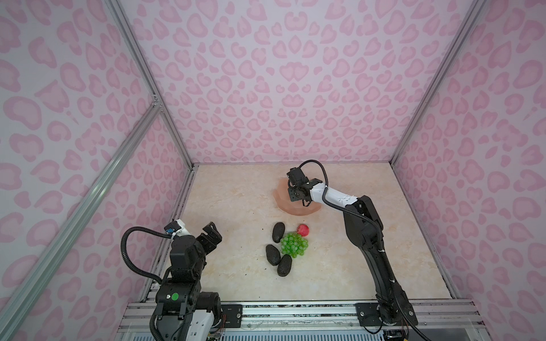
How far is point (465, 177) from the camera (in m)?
0.803
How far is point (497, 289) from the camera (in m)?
0.684
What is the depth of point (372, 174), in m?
1.190
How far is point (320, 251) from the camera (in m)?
0.904
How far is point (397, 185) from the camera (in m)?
1.134
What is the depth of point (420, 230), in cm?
100.9
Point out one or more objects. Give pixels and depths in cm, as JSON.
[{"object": "green fake grape bunch", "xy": [293, 244], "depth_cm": 86.0}]
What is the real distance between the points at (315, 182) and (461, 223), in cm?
59.1
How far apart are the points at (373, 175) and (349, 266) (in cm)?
54.8
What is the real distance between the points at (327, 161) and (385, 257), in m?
0.723
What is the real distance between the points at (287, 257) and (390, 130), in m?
0.828
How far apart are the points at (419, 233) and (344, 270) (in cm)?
40.4
